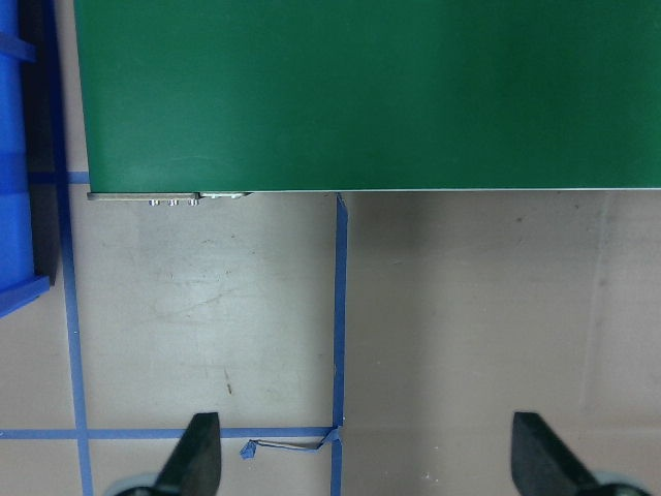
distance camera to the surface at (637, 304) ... 17.9 inches
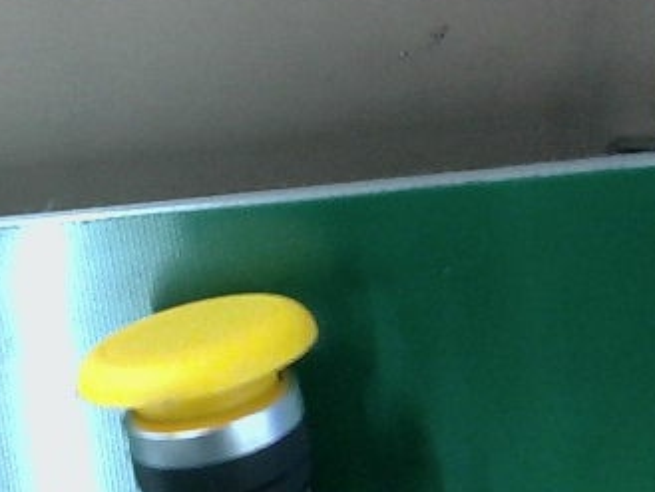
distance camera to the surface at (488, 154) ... 8.8 inches
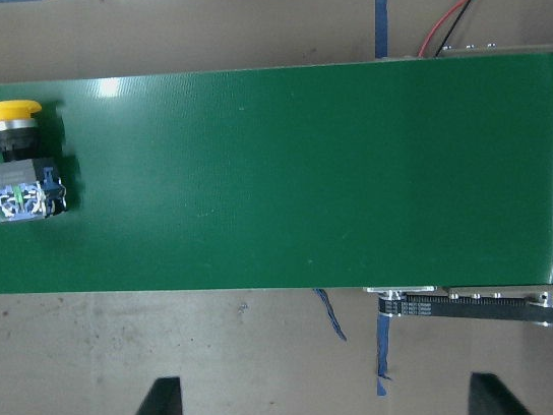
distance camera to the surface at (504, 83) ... 11.8 inches
